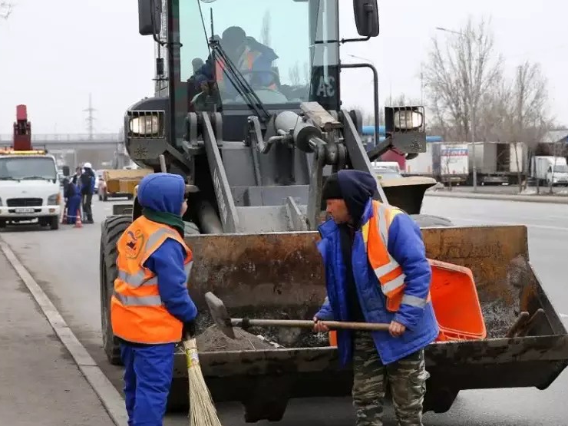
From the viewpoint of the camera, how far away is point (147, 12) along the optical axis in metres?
10.1

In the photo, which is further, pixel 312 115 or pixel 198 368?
pixel 312 115

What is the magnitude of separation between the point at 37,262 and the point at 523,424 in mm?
15706

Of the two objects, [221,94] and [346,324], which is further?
[221,94]

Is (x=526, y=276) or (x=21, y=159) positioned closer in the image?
(x=526, y=276)

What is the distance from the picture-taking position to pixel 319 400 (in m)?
8.53

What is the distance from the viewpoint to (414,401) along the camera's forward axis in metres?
6.37

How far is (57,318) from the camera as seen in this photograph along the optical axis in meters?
12.8

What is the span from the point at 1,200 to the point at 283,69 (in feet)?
78.0

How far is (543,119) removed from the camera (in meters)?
77.8

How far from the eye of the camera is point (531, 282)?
26.0 feet

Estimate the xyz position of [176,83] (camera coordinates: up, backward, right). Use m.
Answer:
(1.13, -10.45, -0.93)

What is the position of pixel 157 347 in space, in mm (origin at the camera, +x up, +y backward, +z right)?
(-703, -6299, -660)

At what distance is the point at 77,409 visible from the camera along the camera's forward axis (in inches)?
315

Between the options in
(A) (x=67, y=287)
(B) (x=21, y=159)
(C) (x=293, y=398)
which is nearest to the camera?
(C) (x=293, y=398)

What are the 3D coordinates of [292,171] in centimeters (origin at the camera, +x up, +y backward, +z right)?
(34, -989, 7)

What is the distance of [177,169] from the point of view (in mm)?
10245

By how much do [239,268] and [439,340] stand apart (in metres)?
1.46

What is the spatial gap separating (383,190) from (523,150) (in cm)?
5831

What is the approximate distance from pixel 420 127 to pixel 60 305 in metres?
6.42

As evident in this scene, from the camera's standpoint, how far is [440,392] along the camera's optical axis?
726 centimetres

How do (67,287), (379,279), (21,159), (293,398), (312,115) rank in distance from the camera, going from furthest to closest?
(21,159) > (67,287) > (312,115) > (293,398) > (379,279)

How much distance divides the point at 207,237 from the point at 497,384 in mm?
2063
